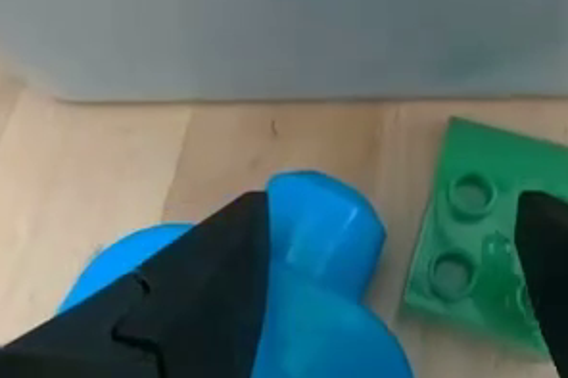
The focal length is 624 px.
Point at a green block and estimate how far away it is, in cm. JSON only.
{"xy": [492, 240], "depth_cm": 11.8}
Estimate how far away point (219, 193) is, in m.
0.130
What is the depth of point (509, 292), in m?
0.114
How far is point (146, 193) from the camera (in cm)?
13.0
